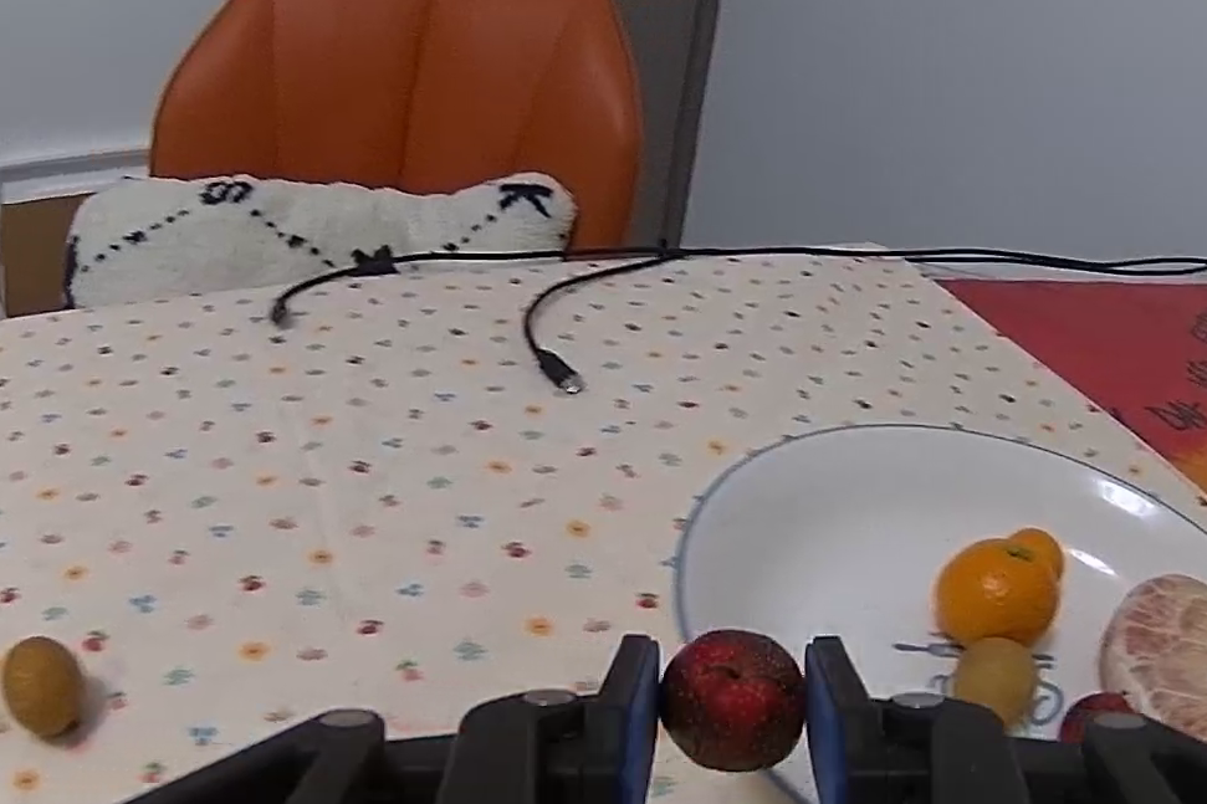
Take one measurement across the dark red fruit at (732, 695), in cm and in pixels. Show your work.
Actual span ≈ 2.2 cm
Edges: (732, 630), (732, 771)
Apparent span = 771 − 630 = 141 px
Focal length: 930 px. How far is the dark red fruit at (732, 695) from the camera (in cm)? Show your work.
Distance from the camera = focal length × actual span ÷ apparent span = 930 × 2.2 ÷ 141 = 14.5 cm
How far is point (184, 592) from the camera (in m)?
0.249
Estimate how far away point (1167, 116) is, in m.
0.905
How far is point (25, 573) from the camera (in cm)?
23.6
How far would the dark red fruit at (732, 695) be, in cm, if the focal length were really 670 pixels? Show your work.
Distance from the camera = focal length × actual span ÷ apparent span = 670 × 2.2 ÷ 141 = 10.5 cm
